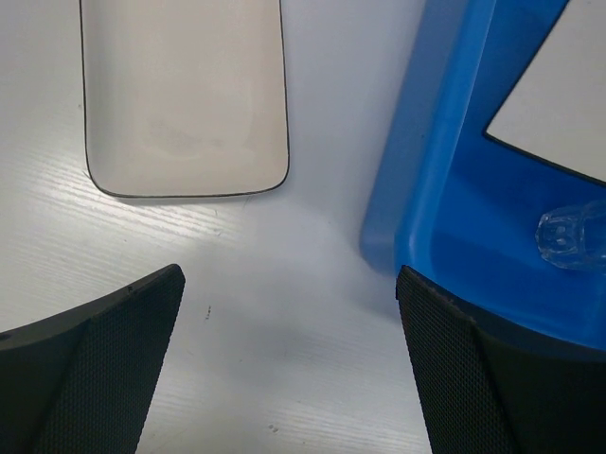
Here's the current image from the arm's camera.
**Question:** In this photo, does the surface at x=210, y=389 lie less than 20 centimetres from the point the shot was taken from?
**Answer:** No.

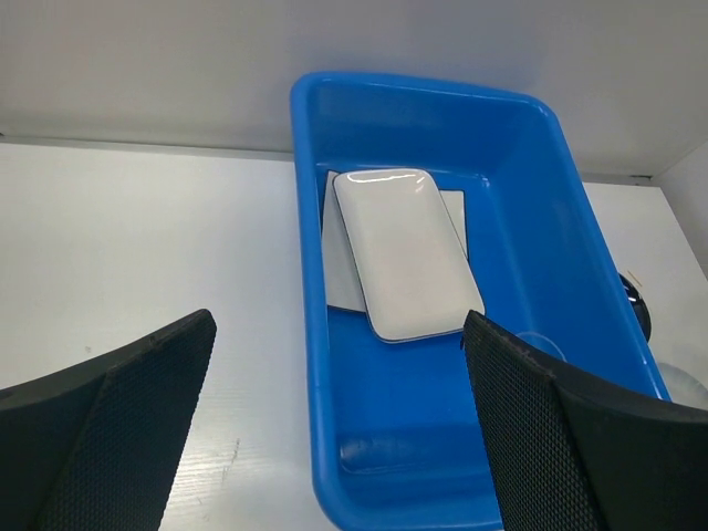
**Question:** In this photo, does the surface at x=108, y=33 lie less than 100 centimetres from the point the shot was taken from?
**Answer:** Yes.

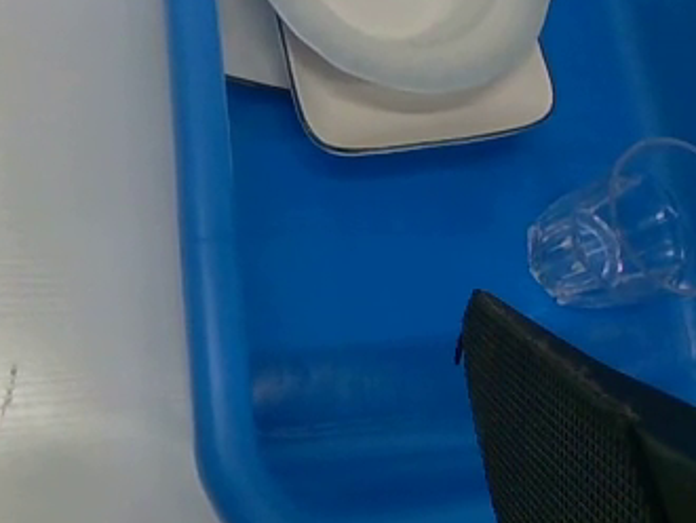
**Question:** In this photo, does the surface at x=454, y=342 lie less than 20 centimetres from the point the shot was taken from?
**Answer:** No.

